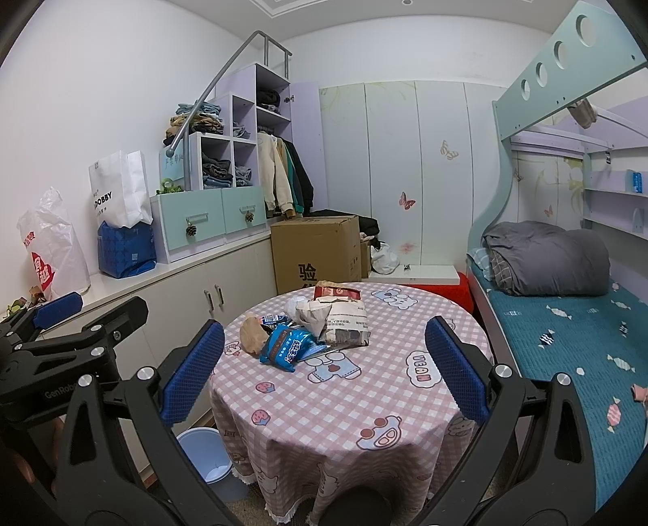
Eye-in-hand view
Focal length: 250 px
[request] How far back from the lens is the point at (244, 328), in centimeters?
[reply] 45.4 cm
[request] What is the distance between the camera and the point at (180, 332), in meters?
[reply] 0.832 m
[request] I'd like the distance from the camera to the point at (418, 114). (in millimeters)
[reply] 1595 mm
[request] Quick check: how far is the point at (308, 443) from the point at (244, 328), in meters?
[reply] 0.270 m
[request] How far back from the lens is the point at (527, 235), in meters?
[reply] 1.240 m
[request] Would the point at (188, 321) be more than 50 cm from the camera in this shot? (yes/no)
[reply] yes
